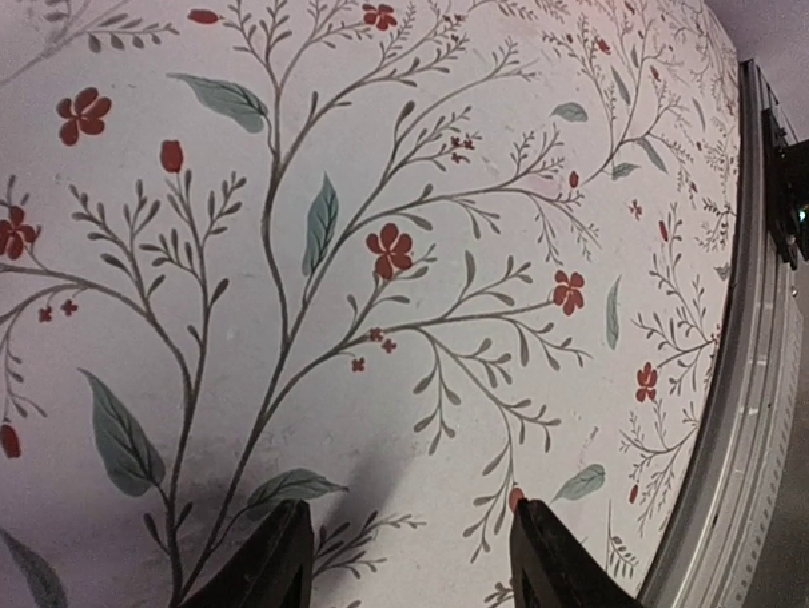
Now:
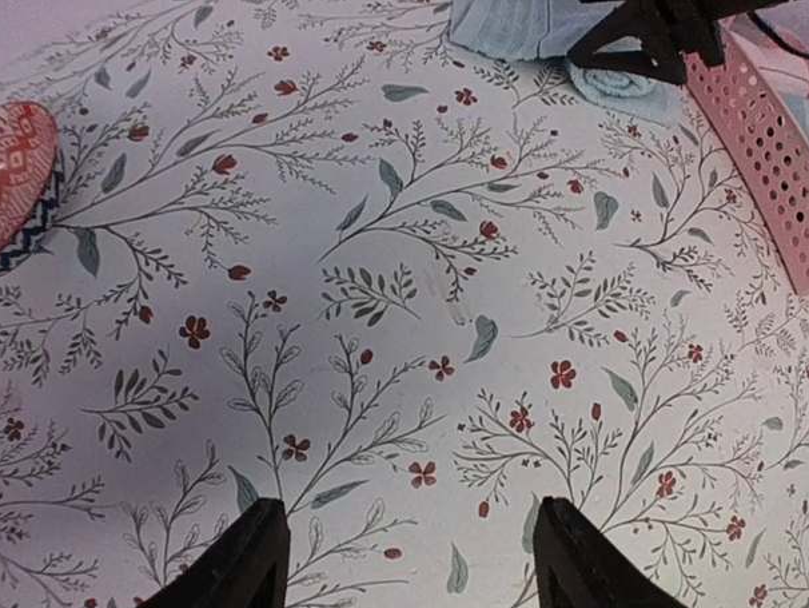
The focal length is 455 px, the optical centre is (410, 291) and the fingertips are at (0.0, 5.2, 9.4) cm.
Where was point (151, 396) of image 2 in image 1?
out of view
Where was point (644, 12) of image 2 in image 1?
out of view
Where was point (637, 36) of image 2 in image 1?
out of view
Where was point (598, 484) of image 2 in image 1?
[223, 297]
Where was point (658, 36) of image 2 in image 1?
out of view
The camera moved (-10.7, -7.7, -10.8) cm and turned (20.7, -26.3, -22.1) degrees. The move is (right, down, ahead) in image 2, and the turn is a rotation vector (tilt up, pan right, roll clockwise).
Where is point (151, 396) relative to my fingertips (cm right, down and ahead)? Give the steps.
Match in image 1: out of view, so can't triangulate
Depth by eye ≈ 20.1 cm
Right of the camera ≈ -13.1 cm
Down from the camera ≈ 5.3 cm
From the fingertips = (right, down, depth) - fingertips = (-13.1, 5.3, 20.1) - (0.0, 5.2, 9.4) = (-13.1, 0.1, 10.7) cm
Between the fingers? no
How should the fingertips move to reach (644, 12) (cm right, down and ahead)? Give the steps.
Match in image 1: out of view, so can't triangulate
Depth by eye ≈ 19.4 cm
Right of the camera ≈ 12.7 cm
Down from the camera ≈ -15.2 cm
From the fingertips = (right, down, depth) - fingertips = (12.7, -15.2, 19.4) - (0.0, 5.2, 9.4) = (12.7, -20.4, 10.0) cm
Between the fingers? no
